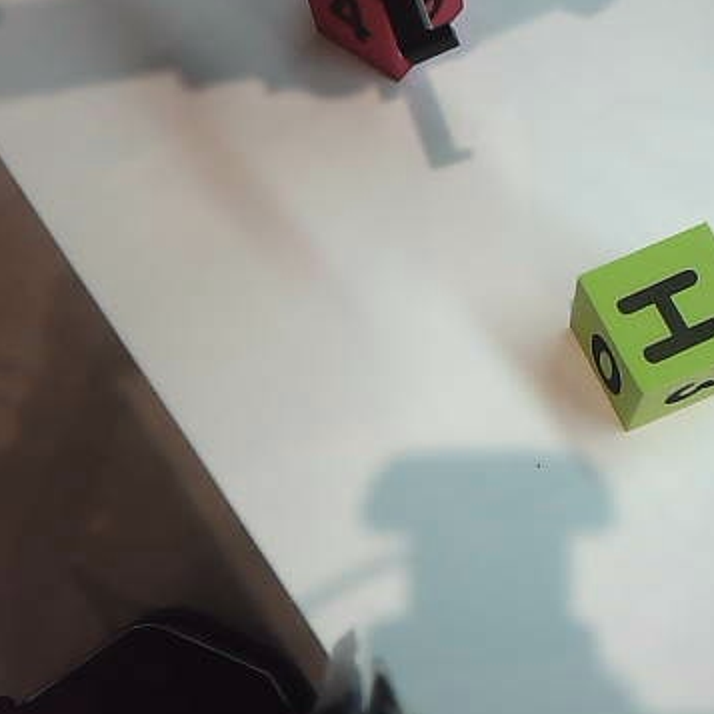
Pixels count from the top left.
> Is less or more of the green block at pixel (671, 329) found on the photo's right half than on its left half?
Options: less | more
more
> Which half of the picture would contain the green block at pixel (671, 329), left or right, after a flip that keeps the top and bottom edges where they are?
Options: left | right
left
